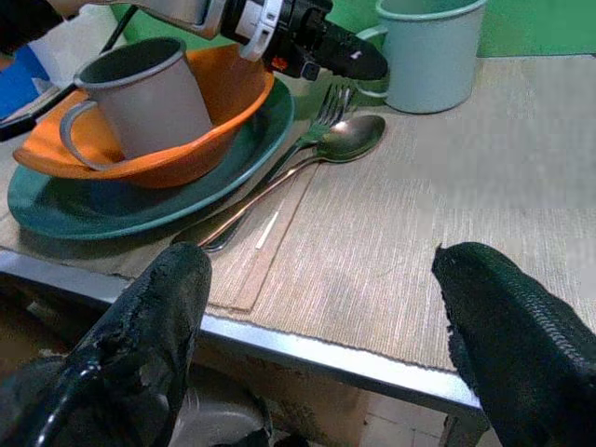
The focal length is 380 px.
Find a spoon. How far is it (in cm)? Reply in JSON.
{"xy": [349, 140], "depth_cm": 30.1}
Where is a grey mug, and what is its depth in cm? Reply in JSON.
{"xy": [153, 98], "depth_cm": 26.0}
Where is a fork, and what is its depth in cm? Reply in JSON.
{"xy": [321, 128], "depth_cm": 31.7}
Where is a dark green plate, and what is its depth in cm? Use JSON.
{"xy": [140, 209], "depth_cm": 28.3}
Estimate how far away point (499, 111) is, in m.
0.300
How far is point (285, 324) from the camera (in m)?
0.195
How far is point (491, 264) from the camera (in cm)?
7.8
